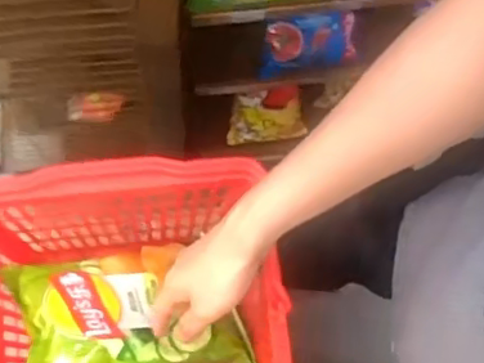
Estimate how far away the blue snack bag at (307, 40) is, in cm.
113.3
